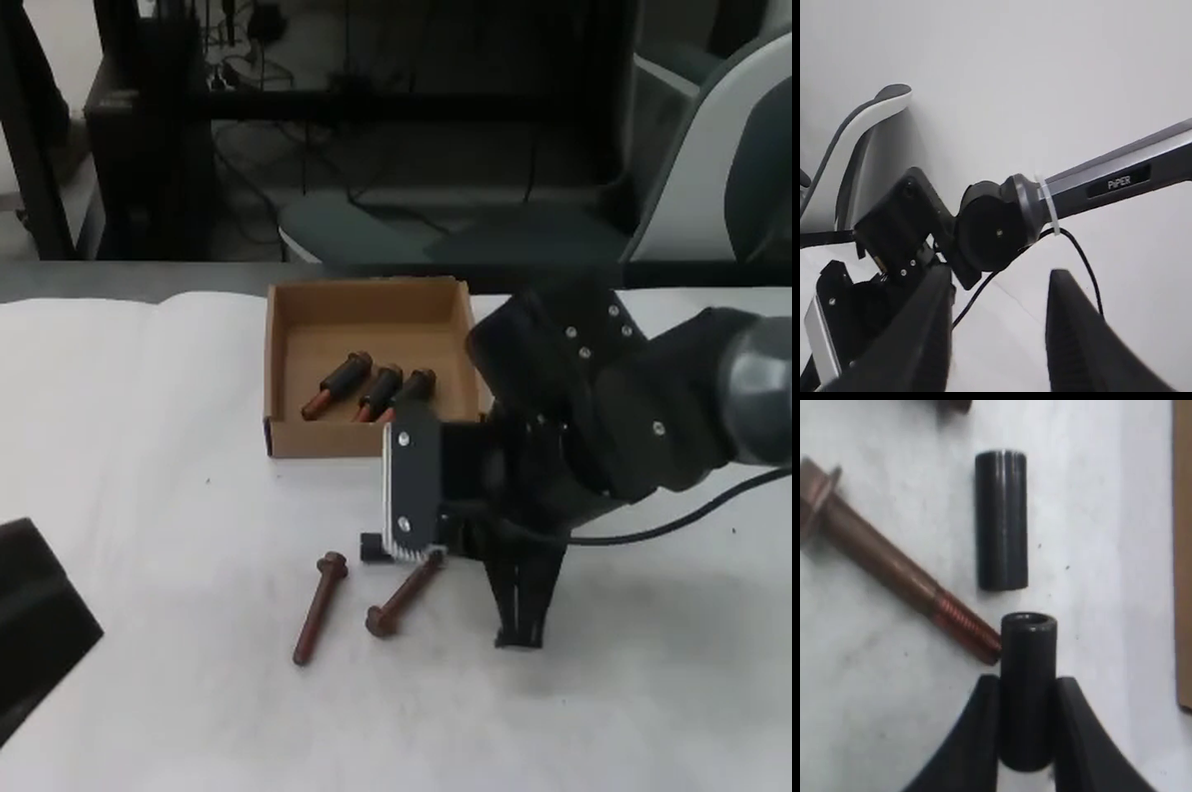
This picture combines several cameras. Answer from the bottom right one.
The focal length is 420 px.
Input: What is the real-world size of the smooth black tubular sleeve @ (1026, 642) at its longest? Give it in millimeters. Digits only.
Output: 42
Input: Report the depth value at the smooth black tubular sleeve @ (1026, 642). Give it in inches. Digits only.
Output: 4.3
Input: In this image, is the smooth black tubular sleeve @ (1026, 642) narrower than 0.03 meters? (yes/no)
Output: yes
